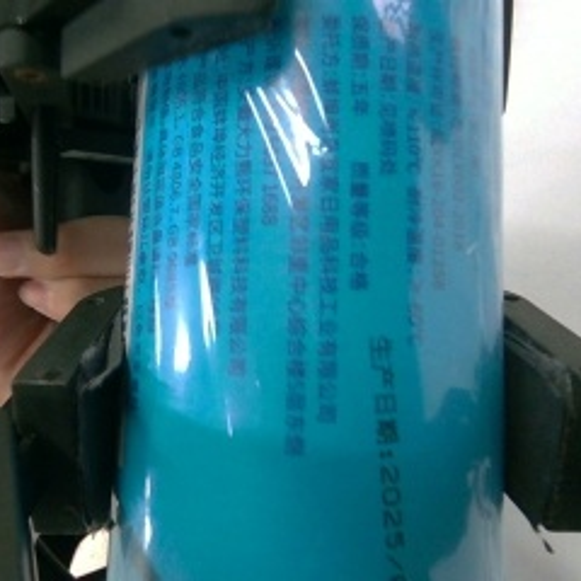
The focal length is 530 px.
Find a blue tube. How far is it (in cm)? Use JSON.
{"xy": [311, 470], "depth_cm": 6.1}
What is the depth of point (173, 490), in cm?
6.6
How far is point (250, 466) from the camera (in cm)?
6.2
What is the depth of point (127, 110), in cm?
14.0
